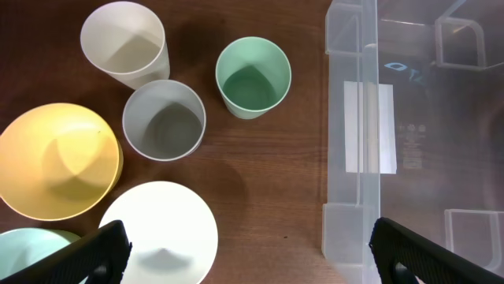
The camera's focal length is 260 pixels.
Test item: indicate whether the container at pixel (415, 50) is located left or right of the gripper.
right
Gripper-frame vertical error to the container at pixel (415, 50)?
up by 2.9 cm
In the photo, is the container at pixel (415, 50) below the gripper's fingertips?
no
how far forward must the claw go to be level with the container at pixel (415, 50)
32.6 cm
